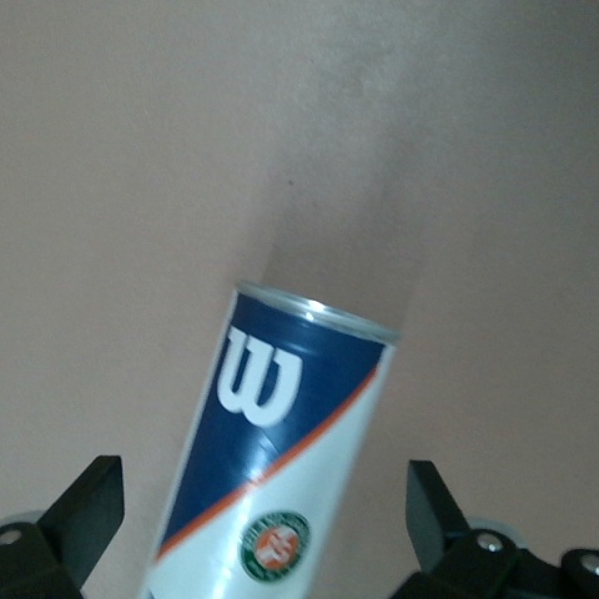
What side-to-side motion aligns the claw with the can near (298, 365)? 1.1 cm to the right
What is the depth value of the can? about 18.1 cm
